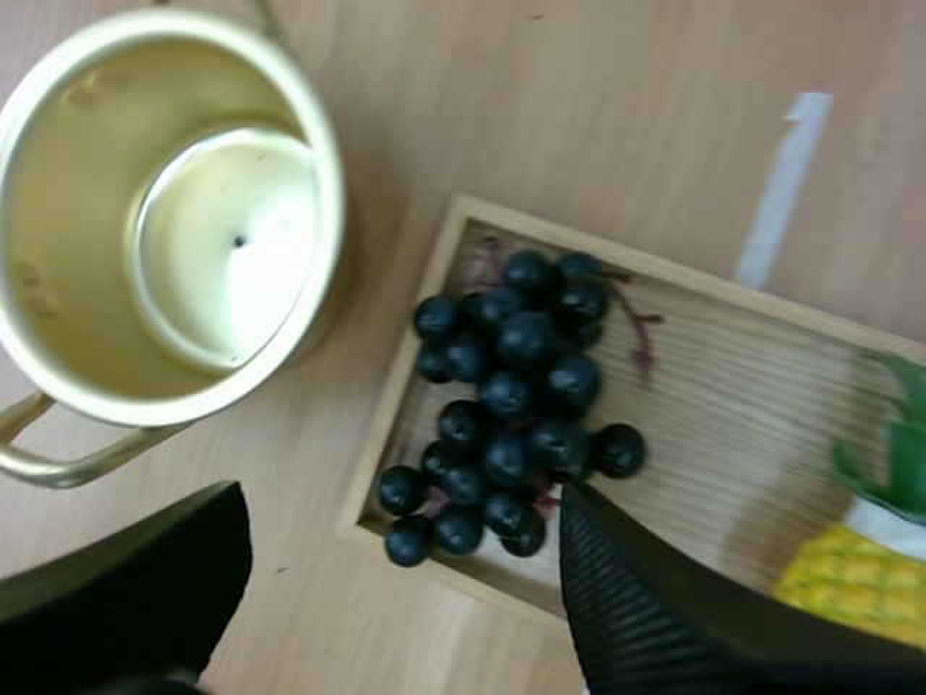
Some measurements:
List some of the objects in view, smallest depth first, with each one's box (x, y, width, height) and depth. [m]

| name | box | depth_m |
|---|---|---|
| yellow toy pineapple | [776, 352, 150, 297] | 0.181 |
| black grape bunch | [378, 250, 269, 318] | 0.207 |
| wooden tray | [341, 197, 585, 430] | 0.234 |
| gold metal pot | [0, 7, 344, 481] | 0.290 |

